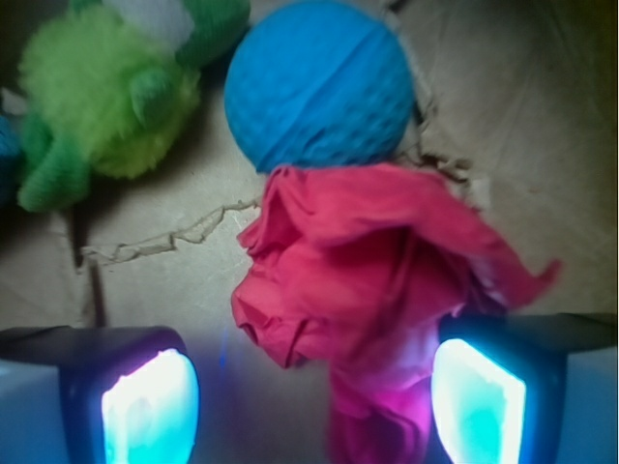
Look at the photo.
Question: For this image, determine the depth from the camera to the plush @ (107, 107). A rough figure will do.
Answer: 7 cm

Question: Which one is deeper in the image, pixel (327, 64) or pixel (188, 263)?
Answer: pixel (188, 263)

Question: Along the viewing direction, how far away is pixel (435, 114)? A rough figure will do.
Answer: 8 cm

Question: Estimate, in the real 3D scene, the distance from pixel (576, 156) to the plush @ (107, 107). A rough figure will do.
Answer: 12 cm

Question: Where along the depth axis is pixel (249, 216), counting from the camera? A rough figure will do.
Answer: 9 cm

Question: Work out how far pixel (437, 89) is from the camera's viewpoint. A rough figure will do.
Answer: 8 cm

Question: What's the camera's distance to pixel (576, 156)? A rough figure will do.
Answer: 8 cm

